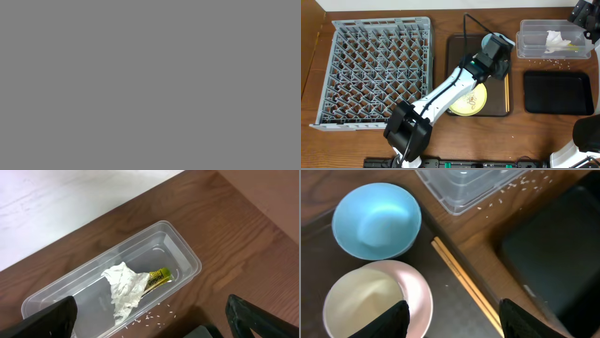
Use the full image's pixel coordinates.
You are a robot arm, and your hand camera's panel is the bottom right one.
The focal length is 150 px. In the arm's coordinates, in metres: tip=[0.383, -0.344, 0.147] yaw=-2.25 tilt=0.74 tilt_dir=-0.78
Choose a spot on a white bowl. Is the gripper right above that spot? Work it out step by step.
White bowl: pixel (417, 296)
Spot straight below the gripper: (441, 301)
Error right in the picture ≈ -0.031 m
Error up in the picture ≈ 0.007 m
Picture right, in the arm's axes = (cos(yaw), sin(yaw)) = (cos(-2.25), sin(-2.25)) = (-0.628, -0.778)
Picture up, in the arm's axes = (-sin(yaw), cos(yaw)) = (0.778, -0.628)
Move = error right × picture right + error up × picture up = -0.031 × (-0.628, -0.778) + 0.007 × (0.778, -0.628) = (0.025, 0.020) m
Target = tip + move = (0.383, -0.344) + (0.025, 0.020) = (0.408, -0.324) m
Distance to move = √(0.025² + 0.020²) = 0.032 m
Lined up (within 0.02 m)? 0.032 ≥ 0.02, so no
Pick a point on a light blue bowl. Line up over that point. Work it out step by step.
Light blue bowl: pixel (375, 219)
Spot straight below the gripper: (441, 301)
Error right in the picture ≈ -0.114 m
Error up in the picture ≈ 0.130 m
Picture right, in the arm's axes = (cos(yaw), sin(yaw)) = (cos(-2.25), sin(-2.25)) = (-0.628, -0.778)
Picture up, in the arm's axes = (-sin(yaw), cos(yaw)) = (0.778, -0.628)
Move = error right × picture right + error up × picture up = -0.114 × (-0.628, -0.778) + 0.130 × (0.778, -0.628) = (0.173, 0.007) m
Target = tip + move = (0.383, -0.344) + (0.173, 0.007) = (0.556, -0.337) m
Distance to move = √(0.173² + 0.007²) = 0.173 m
Lined up already (within 0.02 m)? 0.173 ≥ 0.02, so no
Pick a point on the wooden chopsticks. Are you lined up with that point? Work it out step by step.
Wooden chopsticks: pixel (462, 279)
Spot straight below the gripper: (441, 301)
Error right in the picture ≈ 0.031 m
Error up in the picture ≈ 0.033 m
Picture right, in the arm's axes = (cos(yaw), sin(yaw)) = (cos(-2.25), sin(-2.25)) = (-0.628, -0.778)
Picture up, in the arm's axes = (-sin(yaw), cos(yaw)) = (0.778, -0.628)
Move = error right × picture right + error up × picture up = 0.031 × (-0.628, -0.778) + 0.033 × (0.778, -0.628) = (0.006, -0.045) m
Target = tip + move = (0.383, -0.344) + (0.006, -0.045) = (0.389, -0.389) m
Distance to move = √(0.006² + (-0.045)²) = 0.045 m
Lined up (within 0.02 m)? 0.045 ≥ 0.02, so no
